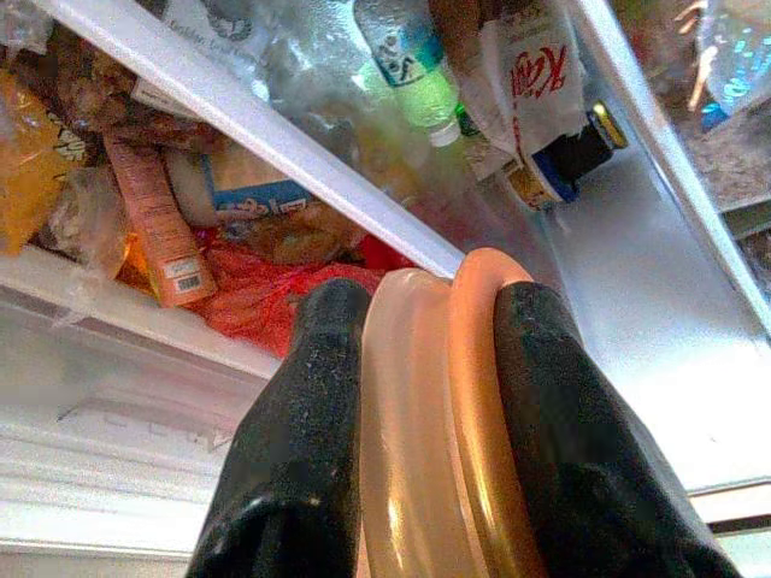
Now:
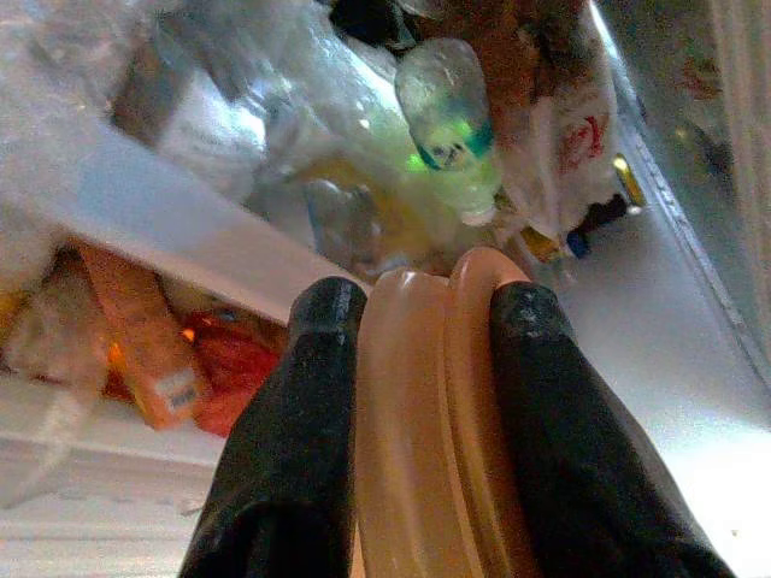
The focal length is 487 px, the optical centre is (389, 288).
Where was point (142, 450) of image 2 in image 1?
[159, 335]
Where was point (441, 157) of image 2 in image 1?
[397, 72]
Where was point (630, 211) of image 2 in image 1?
[614, 154]
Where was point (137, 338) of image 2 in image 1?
[151, 225]
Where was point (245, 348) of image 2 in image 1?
[246, 260]
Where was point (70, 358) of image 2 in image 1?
[98, 235]
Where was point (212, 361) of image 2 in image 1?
[217, 266]
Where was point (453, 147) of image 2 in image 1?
[404, 60]
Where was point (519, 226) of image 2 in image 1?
[498, 163]
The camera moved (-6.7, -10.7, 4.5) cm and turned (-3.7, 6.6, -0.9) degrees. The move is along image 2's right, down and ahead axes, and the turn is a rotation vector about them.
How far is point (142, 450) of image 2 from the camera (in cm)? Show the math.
Same point in image 1: (159, 335)
Lens distortion: small
With the camera's turn undone = (159, 335) rotated by (3.7, -6.6, 0.9) degrees = (87, 301)
Parallax in y = 301 − 450 = -149 px
Pixels from centre = 301 − 288 = 13 px
Depth = (focal length × move down − pixels from centre × move ahead) ÷ parallax = (487 × (-10.7) − 13 × 4.5) ÷ (-149) = (-5210.9 − 58.5) ÷ (-149) = -5269.4 ÷ (-149) = 35.4 cm
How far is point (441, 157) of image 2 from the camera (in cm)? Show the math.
Same point in image 1: (397, 72)
Lens distortion: small
With the camera's turn undone = (397, 72) rotated by (3.7, -6.6, 0.9) degrees = (344, 32)
Parallax in y = 32 − 157 = -125 px
Pixels from centre = 32 − 288 = -256 px
Depth = (focal length × move down − pixels from centre × move ahead) ÷ parallax = (487 × (-10.7) − (-256) × 4.5) ÷ (-125) = (-5210.9 − (-1152)) ÷ (-125) = -4058.9 ÷ (-125) = 32.5 cm
